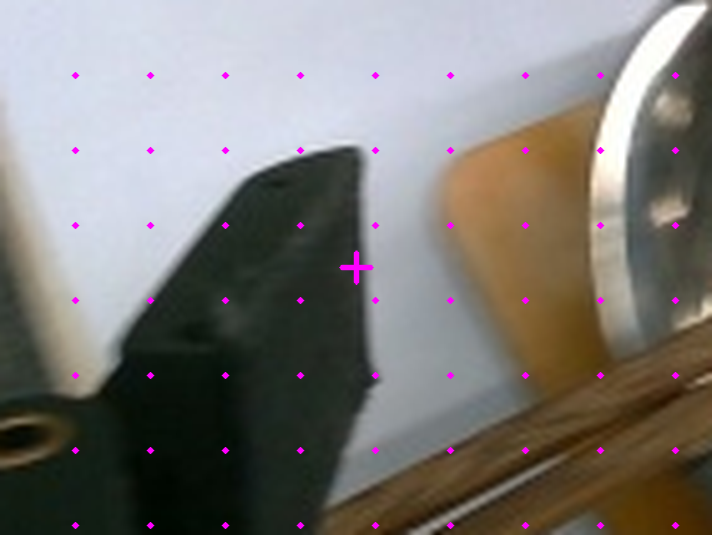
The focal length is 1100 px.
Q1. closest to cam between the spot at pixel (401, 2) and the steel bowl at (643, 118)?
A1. The steel bowl at (643, 118)

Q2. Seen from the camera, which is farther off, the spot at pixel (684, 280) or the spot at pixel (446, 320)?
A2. The spot at pixel (446, 320)

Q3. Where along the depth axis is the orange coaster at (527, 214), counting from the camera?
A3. 207 millimetres

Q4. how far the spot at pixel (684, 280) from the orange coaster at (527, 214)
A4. 50 millimetres

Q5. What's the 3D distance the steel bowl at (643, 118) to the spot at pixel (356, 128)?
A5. 75 millimetres

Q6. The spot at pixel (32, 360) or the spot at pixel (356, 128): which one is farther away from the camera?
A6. The spot at pixel (32, 360)

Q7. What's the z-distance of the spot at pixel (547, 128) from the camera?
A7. 214 millimetres

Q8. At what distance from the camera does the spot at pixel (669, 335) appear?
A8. 147 millimetres

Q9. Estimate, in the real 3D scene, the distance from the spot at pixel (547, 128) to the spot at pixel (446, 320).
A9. 43 millimetres

